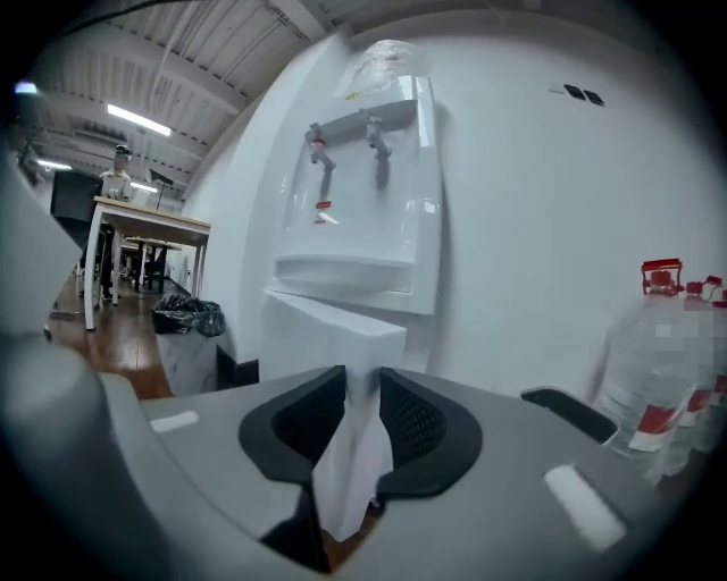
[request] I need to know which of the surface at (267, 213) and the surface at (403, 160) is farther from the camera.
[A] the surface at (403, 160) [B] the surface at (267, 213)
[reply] B
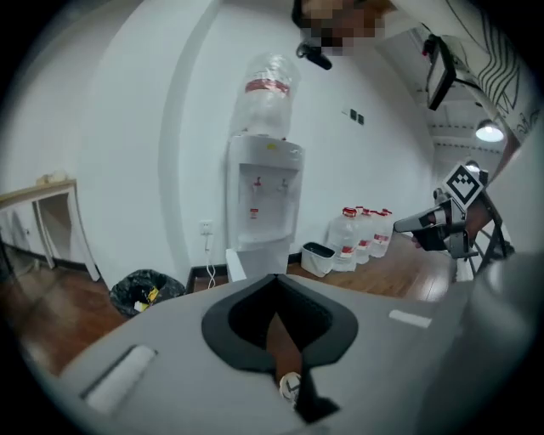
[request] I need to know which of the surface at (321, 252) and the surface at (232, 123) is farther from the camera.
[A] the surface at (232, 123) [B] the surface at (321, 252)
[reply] B
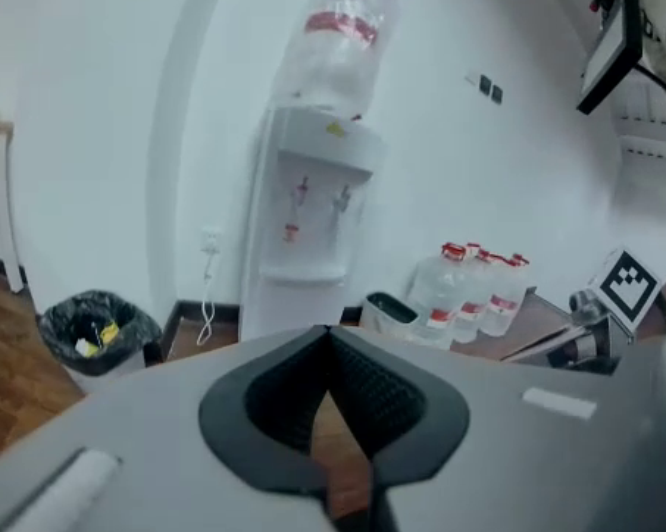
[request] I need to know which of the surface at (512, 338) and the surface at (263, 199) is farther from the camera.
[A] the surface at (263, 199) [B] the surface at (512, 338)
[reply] B
